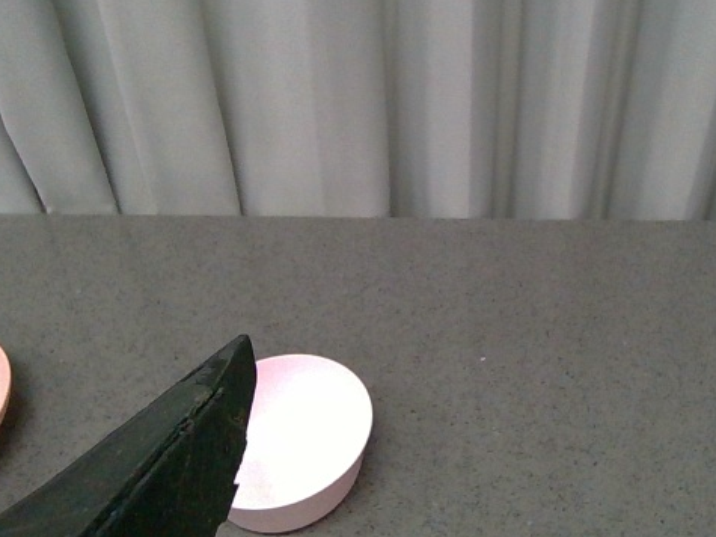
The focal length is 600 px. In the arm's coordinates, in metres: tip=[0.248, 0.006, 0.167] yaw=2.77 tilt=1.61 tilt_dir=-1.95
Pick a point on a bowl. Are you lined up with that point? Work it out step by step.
Bowl: pixel (312, 426)
Where the gripper would land, going straight down: below the picture
Error right in the picture ≈ -0.106 m
Error up in the picture ≈ 0.240 m
Picture right, in the arm's axes = (cos(yaw), sin(yaw)) = (cos(2.77), sin(2.77)) = (-0.932, 0.363)
Picture up, in the arm's axes = (-sin(yaw), cos(yaw)) = (-0.363, -0.932)
Move = error right × picture right + error up × picture up = -0.106 × (-0.932, 0.363) + 0.240 × (-0.363, -0.932) = (0.012, -0.262) m
New position = tip + move = (0.248, 0.006) + (0.012, -0.262) = (0.260, -0.256) m
Distance to move = √(0.012² + (-0.262)²) = 0.262 m
Lined up (within 0.02 m)? 0.262 ≥ 0.02, so no
